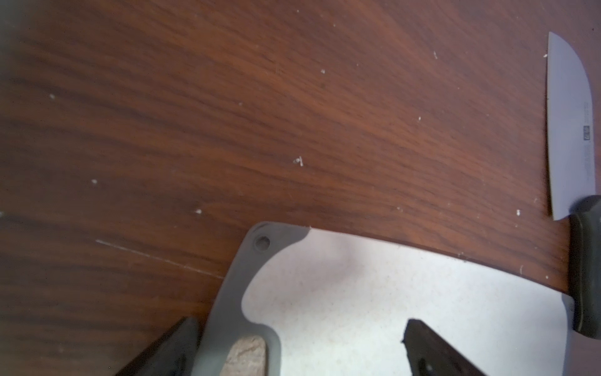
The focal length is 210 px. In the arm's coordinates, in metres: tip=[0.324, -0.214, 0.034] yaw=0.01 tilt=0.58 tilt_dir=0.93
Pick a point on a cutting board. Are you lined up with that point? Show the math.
Cutting board: at (328, 293)
Spot straight below the gripper: (292, 307)
Error right in the picture ≈ 0.021 m
Error up in the picture ≈ 0.003 m
Picture right, in the arm's axes = (cos(yaw), sin(yaw)) = (cos(0.01), sin(0.01)) = (1.000, 0.010)
Picture up, in the arm's axes = (-sin(yaw), cos(yaw)) = (-0.010, 1.000)
Move = error right × picture right + error up × picture up = 0.021 × (1.000, 0.010) + 0.003 × (-0.010, 1.000) = (0.021, 0.003) m
New position = tip + move = (0.324, -0.214) + (0.021, 0.003) = (0.345, -0.211) m
Length of the move = √(0.021² + 0.003²) = 0.021 m
Lined up (within 0.02 m)? 0.021 ≥ 0.02, so no
